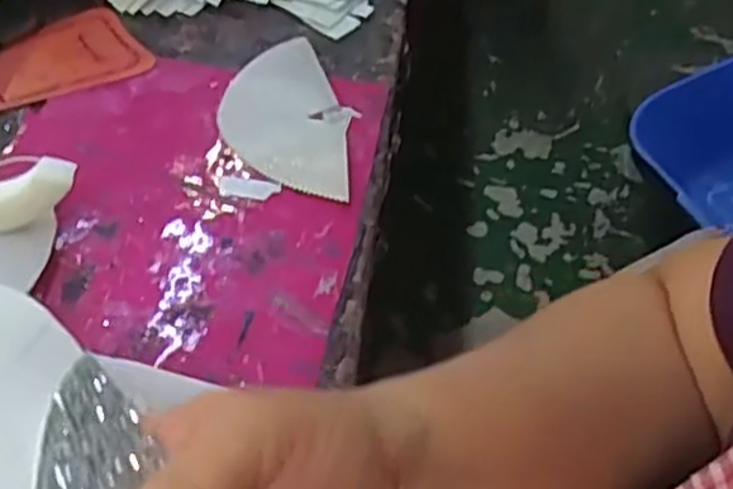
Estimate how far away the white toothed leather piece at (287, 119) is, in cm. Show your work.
Edges: (299, 36), (300, 192)
Physical span ≈ 9.8 cm
Span in pixels = √((300 - 299)² + (192 - 36)²) = 156 px
Focal length ≈ 820 px
Distance = focal length × physical span / span in pixels = 820 × 9.8 / 156 = 51.5 cm
